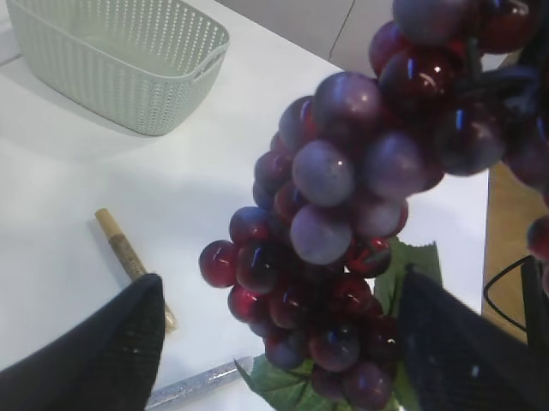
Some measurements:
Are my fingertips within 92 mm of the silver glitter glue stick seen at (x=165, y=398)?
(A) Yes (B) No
(B)

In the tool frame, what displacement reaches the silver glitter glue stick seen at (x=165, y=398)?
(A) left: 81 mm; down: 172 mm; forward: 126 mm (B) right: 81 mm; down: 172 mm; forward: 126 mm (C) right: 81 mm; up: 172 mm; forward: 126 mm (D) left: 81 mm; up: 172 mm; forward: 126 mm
(A)

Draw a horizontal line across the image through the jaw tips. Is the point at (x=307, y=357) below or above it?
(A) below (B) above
(A)

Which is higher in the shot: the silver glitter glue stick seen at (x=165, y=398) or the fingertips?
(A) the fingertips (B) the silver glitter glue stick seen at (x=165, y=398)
(A)

